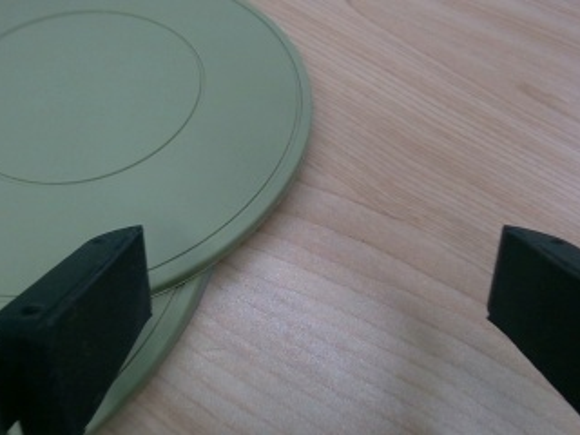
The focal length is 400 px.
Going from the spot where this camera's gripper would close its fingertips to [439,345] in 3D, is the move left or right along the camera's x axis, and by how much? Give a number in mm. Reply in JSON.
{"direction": "right", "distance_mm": 37}

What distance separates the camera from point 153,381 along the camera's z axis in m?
0.108

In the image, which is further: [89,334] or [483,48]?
[483,48]

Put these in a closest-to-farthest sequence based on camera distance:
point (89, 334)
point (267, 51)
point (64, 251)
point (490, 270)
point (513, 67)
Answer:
1. point (89, 334)
2. point (64, 251)
3. point (490, 270)
4. point (267, 51)
5. point (513, 67)

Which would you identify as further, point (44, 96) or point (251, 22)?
point (251, 22)

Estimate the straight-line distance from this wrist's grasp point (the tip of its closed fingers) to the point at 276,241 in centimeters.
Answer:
2.1

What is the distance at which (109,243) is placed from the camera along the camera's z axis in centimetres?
7.8

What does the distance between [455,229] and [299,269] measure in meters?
0.057

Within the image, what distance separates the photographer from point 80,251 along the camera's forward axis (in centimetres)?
7.6

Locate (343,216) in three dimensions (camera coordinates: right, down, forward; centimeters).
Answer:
(1.8, 0.0, 13.6)

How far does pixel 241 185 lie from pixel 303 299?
0.041 m

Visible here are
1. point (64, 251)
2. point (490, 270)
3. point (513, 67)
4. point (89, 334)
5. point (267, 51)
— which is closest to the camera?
point (89, 334)

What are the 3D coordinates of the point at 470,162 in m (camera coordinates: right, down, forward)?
(0.069, -0.021, 0.150)

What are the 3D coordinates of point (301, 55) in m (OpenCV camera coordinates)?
(0.005, -0.070, 0.171)

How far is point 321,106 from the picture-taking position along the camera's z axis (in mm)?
158

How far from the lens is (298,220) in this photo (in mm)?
134

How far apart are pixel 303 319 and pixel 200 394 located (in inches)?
1.40

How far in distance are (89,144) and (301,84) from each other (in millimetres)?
78

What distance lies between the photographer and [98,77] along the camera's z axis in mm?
144

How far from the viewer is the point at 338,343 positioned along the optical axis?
117 millimetres

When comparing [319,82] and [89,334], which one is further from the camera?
[319,82]

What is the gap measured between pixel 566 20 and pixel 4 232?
0.257 m

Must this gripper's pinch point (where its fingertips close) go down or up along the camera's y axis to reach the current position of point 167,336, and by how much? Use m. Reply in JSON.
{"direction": "down", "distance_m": 0.027}

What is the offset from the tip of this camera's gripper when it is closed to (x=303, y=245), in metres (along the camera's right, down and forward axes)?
(-0.003, 0.003, 0.017)

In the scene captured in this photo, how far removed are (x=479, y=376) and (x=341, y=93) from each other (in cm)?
11.3

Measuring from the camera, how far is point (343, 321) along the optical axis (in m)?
0.120

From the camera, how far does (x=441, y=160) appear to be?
150 mm
